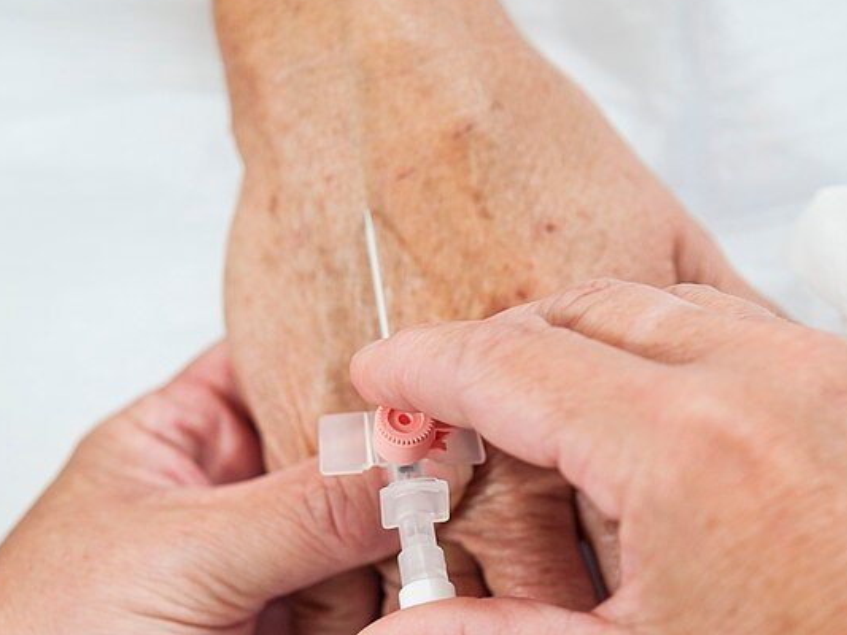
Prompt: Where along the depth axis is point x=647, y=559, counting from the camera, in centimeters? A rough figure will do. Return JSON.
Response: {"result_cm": 27}

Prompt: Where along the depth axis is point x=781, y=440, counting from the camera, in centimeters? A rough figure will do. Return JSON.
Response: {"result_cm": 27}

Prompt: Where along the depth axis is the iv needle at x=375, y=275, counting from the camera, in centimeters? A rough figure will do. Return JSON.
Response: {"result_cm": 38}

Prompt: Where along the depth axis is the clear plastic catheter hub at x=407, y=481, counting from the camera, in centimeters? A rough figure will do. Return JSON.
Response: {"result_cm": 32}

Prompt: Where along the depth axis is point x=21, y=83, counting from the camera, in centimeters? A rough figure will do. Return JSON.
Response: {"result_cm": 47}

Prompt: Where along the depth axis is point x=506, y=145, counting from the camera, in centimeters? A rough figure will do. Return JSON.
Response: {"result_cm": 38}

